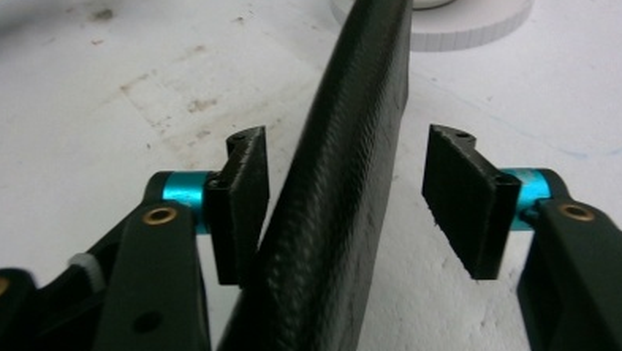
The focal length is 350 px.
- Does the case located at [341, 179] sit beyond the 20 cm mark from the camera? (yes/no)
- No
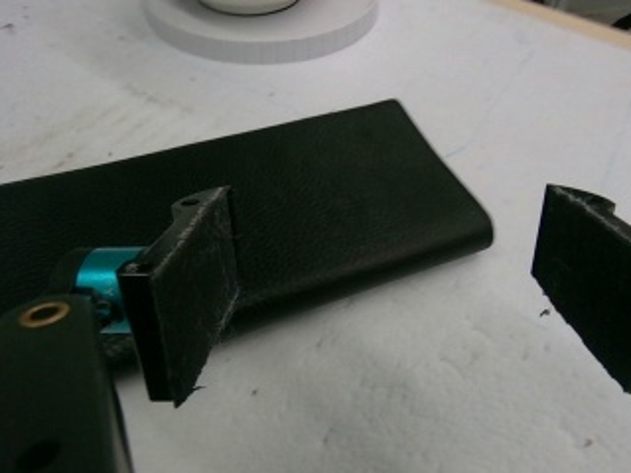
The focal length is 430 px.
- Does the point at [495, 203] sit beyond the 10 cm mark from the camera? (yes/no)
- Yes
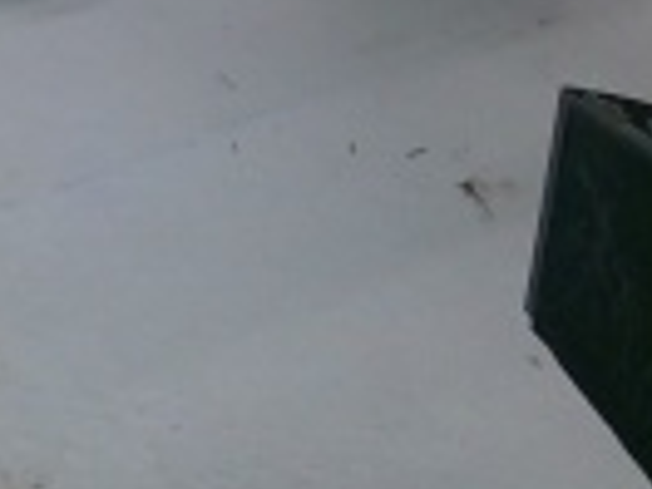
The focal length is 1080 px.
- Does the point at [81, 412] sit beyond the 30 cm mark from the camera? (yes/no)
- No
